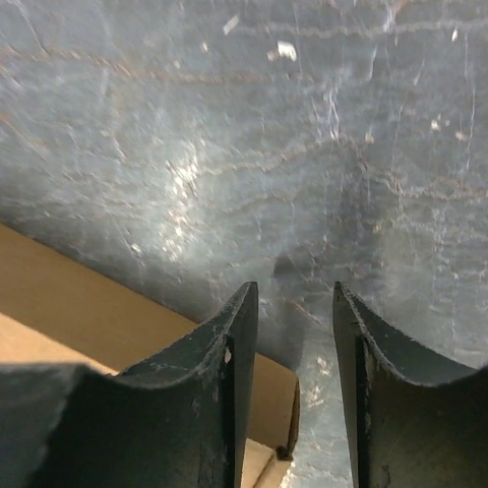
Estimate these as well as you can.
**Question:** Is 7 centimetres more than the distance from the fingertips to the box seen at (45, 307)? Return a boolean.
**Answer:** False

